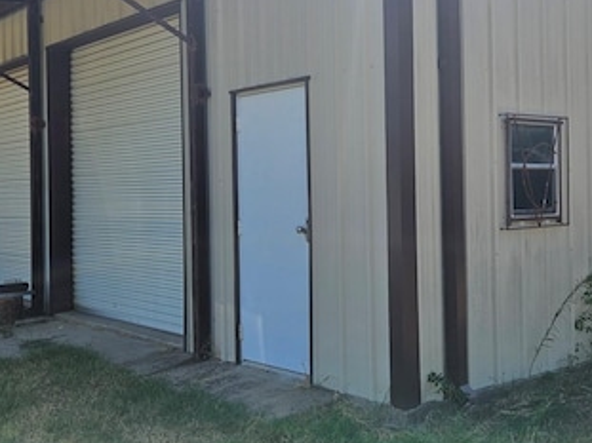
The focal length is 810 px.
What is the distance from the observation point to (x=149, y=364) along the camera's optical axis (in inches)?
269

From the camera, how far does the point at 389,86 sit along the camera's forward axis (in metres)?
5.02

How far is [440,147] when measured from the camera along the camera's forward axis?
204 inches

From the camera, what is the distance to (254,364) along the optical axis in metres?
6.47

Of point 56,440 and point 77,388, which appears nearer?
point 56,440

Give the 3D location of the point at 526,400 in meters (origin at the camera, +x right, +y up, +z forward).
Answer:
(1.51, -1.17, 5.27)

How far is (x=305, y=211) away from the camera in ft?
19.2

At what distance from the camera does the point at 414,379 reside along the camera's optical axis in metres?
5.01

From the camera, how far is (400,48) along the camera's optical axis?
4971mm

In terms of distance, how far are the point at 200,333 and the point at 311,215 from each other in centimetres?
172

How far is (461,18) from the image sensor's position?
17.5 ft

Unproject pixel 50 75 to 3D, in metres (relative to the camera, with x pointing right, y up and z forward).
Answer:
(-2.78, 1.68, 9.51)

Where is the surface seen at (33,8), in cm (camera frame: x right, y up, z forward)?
(-305, 250, 973)

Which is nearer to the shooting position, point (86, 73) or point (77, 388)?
point (77, 388)

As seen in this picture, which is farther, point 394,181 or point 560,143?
point 560,143

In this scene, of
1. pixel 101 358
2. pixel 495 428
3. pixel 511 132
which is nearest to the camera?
pixel 495 428

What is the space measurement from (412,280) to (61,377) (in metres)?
2.98

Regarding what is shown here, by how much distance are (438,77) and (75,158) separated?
5642 mm

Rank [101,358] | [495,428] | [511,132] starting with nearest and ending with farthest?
[495,428] < [511,132] < [101,358]

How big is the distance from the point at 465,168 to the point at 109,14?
4.59m

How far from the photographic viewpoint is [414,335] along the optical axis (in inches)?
197

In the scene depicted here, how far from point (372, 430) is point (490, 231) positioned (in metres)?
1.64

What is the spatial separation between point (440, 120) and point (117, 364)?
344cm
